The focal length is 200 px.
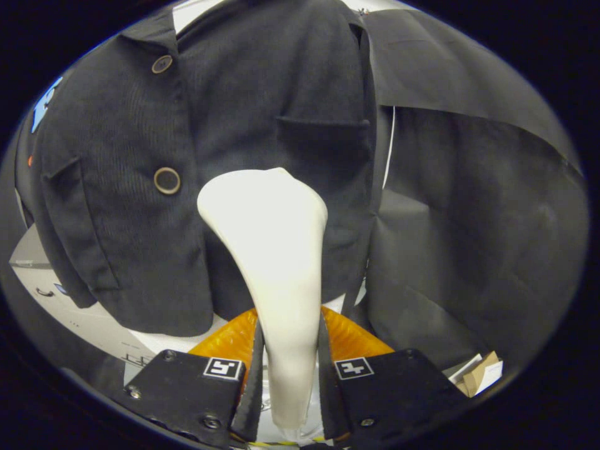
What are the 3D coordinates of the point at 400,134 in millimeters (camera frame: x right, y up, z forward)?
(361, 373, 584)

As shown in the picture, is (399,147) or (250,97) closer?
(250,97)

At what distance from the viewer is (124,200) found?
116 mm

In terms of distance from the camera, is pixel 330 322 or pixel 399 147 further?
pixel 399 147

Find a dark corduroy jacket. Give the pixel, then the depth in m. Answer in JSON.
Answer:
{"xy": [150, 187], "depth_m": 0.127}

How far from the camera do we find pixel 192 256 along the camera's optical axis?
16.3 centimetres

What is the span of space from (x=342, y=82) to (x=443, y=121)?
50.6cm

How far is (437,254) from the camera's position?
56.9 centimetres

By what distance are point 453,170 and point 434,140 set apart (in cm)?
12.5

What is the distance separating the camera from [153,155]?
0.118 metres

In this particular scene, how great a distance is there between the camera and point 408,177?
2.034 feet

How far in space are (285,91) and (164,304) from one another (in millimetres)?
264

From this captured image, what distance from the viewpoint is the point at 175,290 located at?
159 mm

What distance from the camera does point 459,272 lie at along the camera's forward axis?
493mm

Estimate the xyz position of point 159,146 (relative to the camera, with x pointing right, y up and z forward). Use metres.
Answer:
(-0.110, 0.072, 0.118)

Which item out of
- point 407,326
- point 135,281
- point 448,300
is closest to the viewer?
point 135,281

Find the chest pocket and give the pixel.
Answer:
(322, 150)

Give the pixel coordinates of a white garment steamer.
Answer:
(275, 249)

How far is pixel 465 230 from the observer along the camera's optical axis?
18.03 inches

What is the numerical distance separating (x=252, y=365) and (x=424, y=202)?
0.703 m
